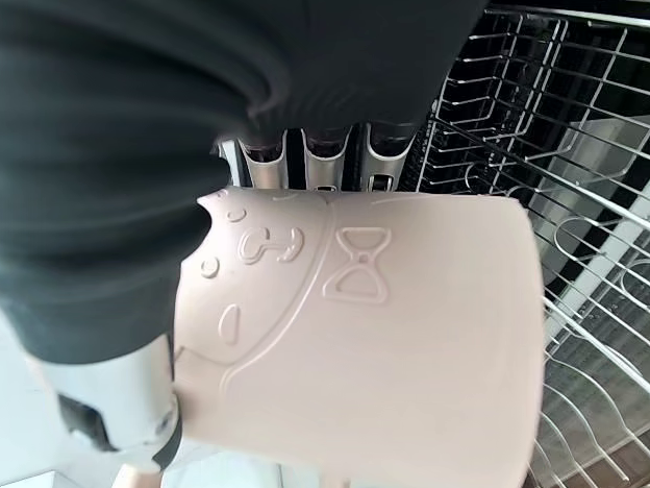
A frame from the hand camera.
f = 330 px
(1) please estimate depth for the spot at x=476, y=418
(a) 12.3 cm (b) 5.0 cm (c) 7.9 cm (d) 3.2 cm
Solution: (c) 7.9 cm
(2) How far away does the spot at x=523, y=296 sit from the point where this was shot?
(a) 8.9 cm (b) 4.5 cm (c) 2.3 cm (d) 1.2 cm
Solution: (a) 8.9 cm
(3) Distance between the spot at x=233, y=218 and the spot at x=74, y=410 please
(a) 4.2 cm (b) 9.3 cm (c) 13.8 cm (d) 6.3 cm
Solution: (d) 6.3 cm
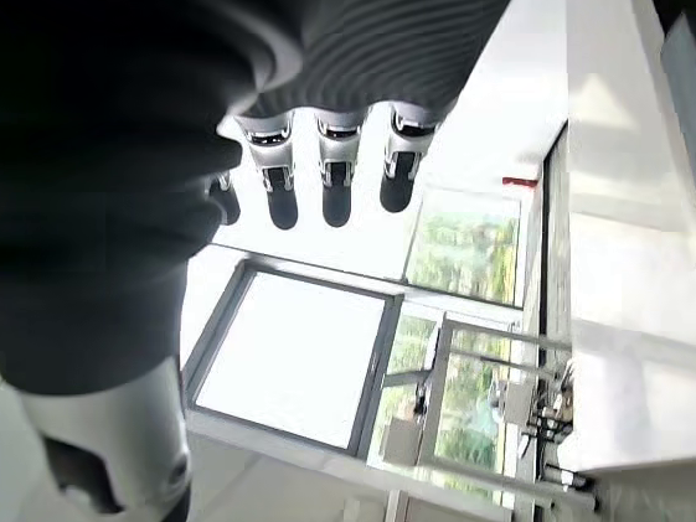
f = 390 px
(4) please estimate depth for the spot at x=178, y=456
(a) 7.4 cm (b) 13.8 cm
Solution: (a) 7.4 cm
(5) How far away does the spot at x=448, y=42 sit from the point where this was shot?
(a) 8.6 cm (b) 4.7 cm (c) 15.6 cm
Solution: (a) 8.6 cm
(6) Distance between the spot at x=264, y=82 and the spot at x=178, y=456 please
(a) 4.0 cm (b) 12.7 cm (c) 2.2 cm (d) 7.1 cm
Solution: (d) 7.1 cm
